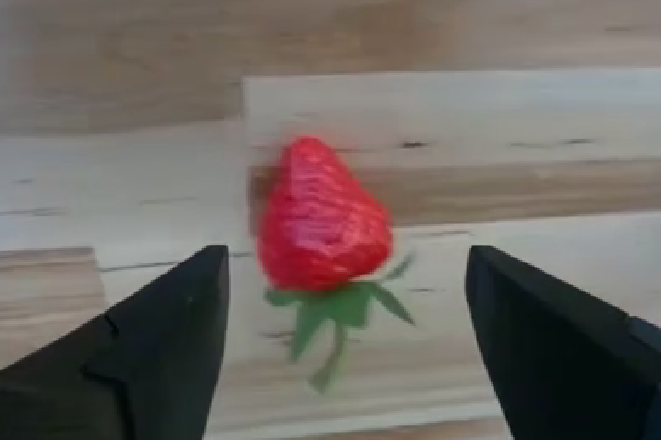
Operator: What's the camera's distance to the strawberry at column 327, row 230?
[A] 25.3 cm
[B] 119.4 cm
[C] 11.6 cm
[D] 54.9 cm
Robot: C
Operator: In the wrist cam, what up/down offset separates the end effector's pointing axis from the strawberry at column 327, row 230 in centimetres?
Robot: Up by 0.5 cm
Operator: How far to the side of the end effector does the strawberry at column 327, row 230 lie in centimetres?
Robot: Left by 0.7 cm
